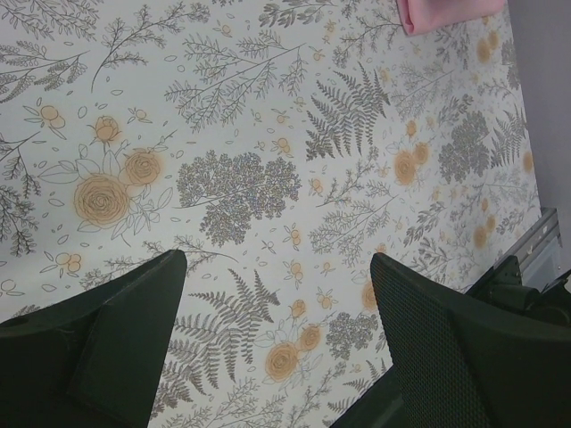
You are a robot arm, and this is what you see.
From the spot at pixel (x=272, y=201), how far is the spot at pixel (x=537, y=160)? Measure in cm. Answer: Approx. 63.4 cm
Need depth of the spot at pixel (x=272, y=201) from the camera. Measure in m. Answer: Approx. 0.355 m
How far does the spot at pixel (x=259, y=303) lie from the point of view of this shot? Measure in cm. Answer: Approx. 35.0 cm
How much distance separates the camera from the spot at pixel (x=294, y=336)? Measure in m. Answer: Approx. 0.375 m
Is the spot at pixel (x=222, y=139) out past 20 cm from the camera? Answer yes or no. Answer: Yes
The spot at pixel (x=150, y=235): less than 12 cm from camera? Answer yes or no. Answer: No
